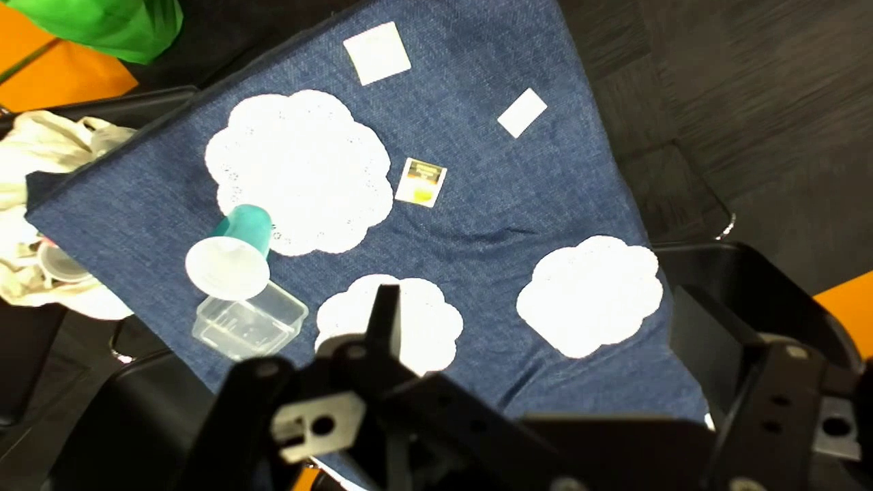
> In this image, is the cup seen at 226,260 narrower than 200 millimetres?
Yes
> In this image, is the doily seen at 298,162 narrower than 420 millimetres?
Yes
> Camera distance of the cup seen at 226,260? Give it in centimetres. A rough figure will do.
Approximately 64 centimetres
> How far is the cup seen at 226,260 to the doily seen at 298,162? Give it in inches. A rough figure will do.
Approximately 6 inches
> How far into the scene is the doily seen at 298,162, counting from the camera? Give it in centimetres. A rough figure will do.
Approximately 68 centimetres
